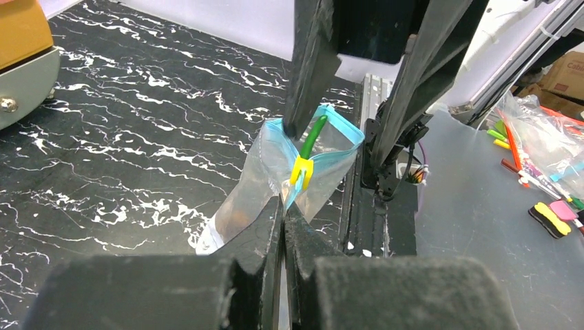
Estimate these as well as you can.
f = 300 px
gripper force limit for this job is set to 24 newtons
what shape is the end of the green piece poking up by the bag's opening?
it has a rounded end.
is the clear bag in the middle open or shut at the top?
the bag is open at the top.
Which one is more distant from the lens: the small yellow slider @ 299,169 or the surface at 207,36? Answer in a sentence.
The surface at 207,36 lies farther out.
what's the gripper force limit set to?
24 newtons
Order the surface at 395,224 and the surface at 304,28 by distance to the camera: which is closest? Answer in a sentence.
The surface at 304,28 is in front.
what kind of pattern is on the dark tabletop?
white marble-like veins
